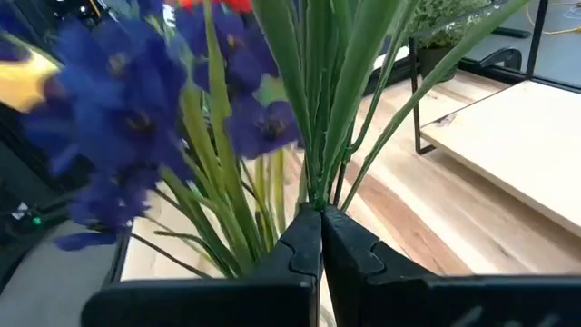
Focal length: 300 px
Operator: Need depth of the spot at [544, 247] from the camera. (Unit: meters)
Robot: 0.292 meters or so.
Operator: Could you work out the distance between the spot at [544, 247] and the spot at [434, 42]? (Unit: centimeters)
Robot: My estimate is 39.7 centimeters.
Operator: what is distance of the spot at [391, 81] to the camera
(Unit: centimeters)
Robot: The depth is 67.6 centimeters.
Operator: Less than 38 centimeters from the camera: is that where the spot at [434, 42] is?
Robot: no
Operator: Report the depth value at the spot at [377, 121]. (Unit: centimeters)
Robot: It's roughly 56.7 centimeters from the lens.
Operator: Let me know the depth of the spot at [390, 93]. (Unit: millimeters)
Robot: The depth is 642 millimeters.
